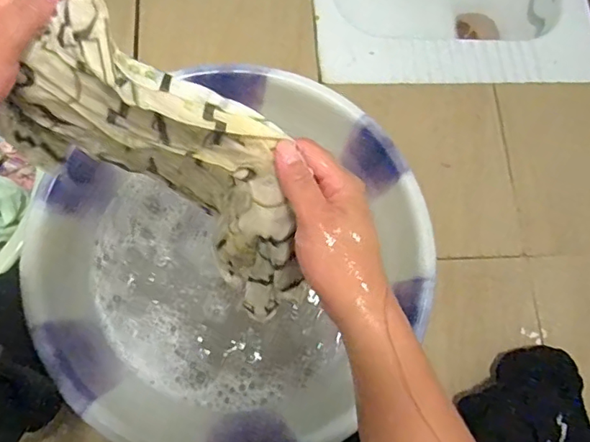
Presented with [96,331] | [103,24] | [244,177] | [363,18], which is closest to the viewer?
[103,24]

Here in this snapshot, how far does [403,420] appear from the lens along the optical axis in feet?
0.854

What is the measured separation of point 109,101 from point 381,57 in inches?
25.82

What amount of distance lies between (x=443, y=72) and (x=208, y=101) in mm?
665

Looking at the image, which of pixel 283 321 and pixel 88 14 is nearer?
pixel 88 14

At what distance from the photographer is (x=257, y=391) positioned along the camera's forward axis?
678 millimetres

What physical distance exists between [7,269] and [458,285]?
1.969 feet

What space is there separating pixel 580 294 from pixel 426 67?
419 millimetres

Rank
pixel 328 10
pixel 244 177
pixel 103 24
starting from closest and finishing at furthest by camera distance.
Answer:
pixel 103 24
pixel 244 177
pixel 328 10

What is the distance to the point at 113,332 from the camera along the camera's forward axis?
2.175ft

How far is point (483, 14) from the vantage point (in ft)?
3.406

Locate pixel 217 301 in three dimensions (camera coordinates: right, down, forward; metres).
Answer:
(-0.104, 0.106, 0.683)

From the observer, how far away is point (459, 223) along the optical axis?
2.576ft

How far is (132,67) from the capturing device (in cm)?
28.4

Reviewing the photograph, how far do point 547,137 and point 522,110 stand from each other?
0.194 feet

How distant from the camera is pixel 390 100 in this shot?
32.73 inches

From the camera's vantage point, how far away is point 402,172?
627 millimetres

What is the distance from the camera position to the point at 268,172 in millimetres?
304

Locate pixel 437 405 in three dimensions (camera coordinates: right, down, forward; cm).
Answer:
(7.0, 9.2, 26.7)

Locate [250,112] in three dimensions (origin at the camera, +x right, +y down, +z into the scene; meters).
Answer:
(-0.026, -0.063, 0.294)

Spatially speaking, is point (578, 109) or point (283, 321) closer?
point (283, 321)

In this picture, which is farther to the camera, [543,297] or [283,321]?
[543,297]

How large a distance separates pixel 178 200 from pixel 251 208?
433mm
